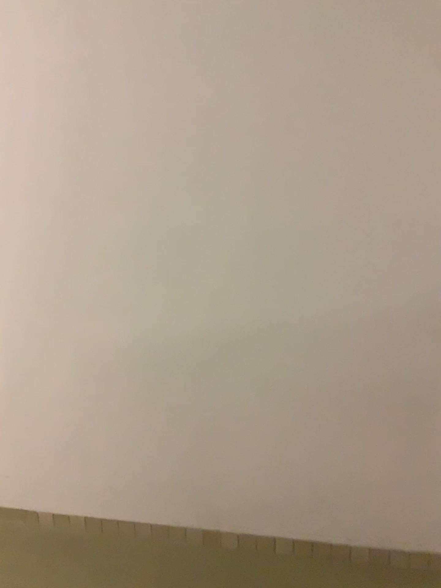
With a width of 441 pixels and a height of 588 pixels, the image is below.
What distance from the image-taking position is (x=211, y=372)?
1899 millimetres

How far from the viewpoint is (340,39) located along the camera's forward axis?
5.18 ft

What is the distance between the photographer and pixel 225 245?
1780 millimetres

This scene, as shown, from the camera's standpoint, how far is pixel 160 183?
1.77 meters

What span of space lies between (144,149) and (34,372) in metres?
1.03

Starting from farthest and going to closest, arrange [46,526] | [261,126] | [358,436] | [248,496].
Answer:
[46,526], [248,496], [358,436], [261,126]

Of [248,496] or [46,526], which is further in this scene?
[46,526]

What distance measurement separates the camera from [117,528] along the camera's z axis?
6.93 ft

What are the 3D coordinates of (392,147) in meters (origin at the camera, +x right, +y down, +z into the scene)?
(0.57, -0.46, 1.61)

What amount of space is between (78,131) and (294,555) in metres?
1.84

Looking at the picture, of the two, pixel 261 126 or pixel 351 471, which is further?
pixel 351 471

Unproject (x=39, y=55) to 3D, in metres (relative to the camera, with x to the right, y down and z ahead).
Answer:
(-0.65, -0.83, 1.76)

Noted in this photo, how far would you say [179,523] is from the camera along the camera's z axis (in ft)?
6.80

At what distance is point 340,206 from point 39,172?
1116mm

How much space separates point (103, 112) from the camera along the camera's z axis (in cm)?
175

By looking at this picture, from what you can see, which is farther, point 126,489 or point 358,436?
point 126,489

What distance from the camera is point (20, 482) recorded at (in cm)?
218

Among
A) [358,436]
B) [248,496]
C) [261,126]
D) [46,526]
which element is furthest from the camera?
[46,526]

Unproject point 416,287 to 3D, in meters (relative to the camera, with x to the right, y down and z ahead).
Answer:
(0.67, 0.00, 1.68)

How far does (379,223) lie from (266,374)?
0.69 meters

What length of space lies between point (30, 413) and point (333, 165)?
159 cm

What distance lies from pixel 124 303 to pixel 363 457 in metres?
1.09

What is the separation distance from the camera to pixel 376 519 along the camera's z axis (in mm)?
1896
